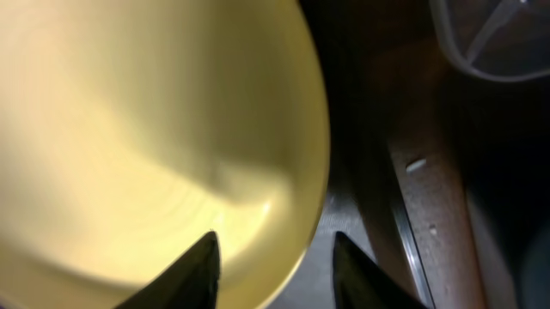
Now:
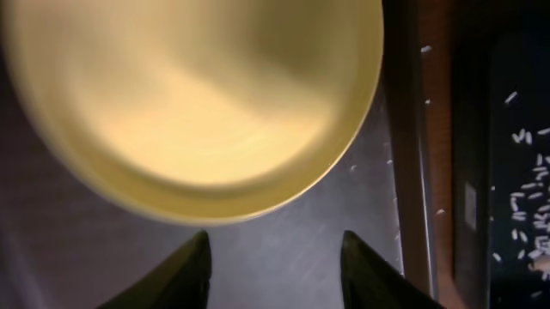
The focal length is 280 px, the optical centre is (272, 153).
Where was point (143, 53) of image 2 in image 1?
[54, 210]
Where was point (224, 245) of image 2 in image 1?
out of view
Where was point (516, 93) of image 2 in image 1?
out of view
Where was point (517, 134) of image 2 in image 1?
out of view
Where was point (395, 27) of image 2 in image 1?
[362, 142]
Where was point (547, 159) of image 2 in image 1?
out of view
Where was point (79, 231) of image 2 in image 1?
out of view
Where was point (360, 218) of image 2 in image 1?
out of view
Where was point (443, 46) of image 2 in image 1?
[445, 160]
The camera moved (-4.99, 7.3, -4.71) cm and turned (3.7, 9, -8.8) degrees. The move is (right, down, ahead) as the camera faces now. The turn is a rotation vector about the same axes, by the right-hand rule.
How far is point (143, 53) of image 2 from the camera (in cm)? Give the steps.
In image 1: (54, 210)
Lens distortion: small
With the camera's turn undone = (54, 210) rotated by (-3.7, -9, 8.8) degrees = (-40, 196)
Parallax in x = -40 − 143 = -183 px
Pixels from centre = -40 − 272 = -312 px
Depth = (focal length × move right − pixels from centre × move ahead) / parallax = (280 × (-4.99) − (-312) × (-4.71)) / (-183) = (-1397.2 − 1469.52) / (-183) = -2866.72 / (-183) = 15.7 cm
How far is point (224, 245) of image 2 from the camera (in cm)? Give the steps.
In image 1: out of view, so can't triangulate
Depth ≈ 18.6 cm
